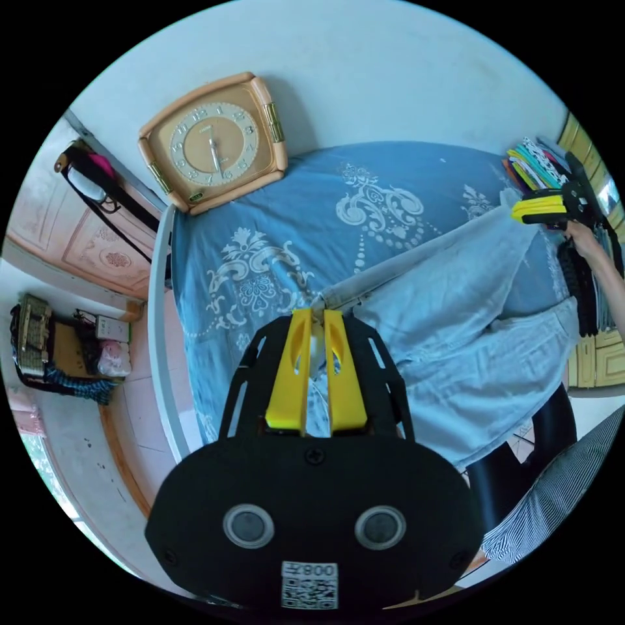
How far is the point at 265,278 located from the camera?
45.4 cm

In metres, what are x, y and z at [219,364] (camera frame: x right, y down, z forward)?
(-0.246, 0.119, 0.416)

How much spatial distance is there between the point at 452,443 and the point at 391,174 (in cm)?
80.9

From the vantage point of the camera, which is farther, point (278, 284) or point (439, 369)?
point (278, 284)

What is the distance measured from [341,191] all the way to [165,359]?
68.0 centimetres

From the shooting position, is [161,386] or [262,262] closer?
[161,386]

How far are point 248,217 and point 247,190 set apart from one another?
127 mm

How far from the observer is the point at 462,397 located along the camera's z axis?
0.321 metres

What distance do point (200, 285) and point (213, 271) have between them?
0.187 feet

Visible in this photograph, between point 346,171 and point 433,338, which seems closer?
point 433,338

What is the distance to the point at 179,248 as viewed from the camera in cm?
48.9

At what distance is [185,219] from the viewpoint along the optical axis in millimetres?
513

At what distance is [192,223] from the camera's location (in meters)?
0.519

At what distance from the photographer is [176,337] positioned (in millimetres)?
1166

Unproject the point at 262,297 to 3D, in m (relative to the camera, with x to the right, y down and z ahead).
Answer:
(-0.135, -0.049, 0.444)

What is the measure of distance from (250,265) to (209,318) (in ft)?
0.590

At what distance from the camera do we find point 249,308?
1.447 feet

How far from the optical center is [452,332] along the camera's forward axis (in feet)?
1.115

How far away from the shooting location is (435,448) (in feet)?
0.995

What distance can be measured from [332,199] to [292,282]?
29.1 centimetres

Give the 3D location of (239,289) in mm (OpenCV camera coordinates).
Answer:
(-202, -73, 455)
